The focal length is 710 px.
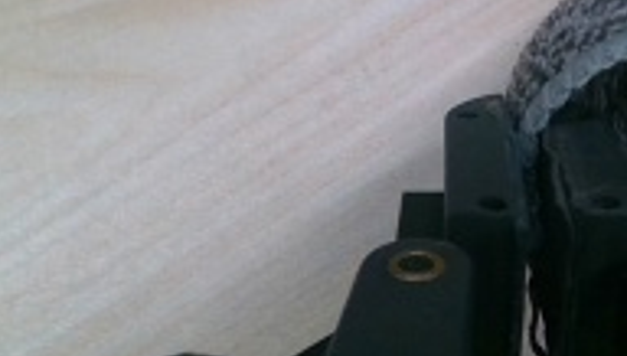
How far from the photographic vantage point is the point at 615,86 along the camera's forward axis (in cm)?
12.0

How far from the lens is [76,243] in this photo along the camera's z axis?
13.2 cm

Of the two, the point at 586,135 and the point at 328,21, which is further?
the point at 328,21

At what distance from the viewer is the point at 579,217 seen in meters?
0.073

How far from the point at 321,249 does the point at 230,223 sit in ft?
0.055

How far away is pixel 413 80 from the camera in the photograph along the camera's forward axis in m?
0.142

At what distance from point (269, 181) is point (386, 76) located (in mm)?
31

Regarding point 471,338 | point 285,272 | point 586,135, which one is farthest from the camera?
point 285,272

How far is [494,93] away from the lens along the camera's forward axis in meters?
0.139

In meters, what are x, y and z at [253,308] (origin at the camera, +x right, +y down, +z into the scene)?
(-0.009, 0.022, 0.125)

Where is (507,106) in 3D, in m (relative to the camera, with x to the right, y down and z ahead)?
(0.028, -0.010, 0.100)

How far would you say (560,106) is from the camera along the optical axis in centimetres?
9.0

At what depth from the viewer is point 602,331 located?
0.076 meters

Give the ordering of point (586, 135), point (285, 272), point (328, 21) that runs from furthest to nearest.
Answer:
point (328, 21) → point (285, 272) → point (586, 135)

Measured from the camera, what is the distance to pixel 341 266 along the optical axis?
12.7cm

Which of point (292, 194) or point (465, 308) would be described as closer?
point (465, 308)

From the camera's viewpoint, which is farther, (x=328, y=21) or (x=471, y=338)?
(x=328, y=21)

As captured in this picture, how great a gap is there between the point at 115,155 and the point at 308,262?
0.041m

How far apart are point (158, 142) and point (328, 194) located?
3.3 centimetres

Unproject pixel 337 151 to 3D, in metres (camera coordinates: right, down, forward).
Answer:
(0.005, -0.005, 0.136)

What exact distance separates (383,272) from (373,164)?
0.063 meters

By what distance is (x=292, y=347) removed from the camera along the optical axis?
0.122 meters
